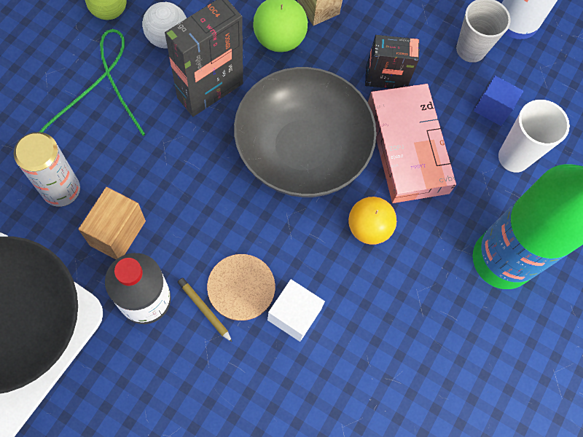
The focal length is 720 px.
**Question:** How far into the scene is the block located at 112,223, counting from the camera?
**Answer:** 0.916 m

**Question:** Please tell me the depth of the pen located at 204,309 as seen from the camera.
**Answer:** 0.951 m

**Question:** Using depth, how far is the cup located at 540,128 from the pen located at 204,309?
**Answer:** 0.533 m

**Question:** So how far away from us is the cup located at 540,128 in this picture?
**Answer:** 1.013 m

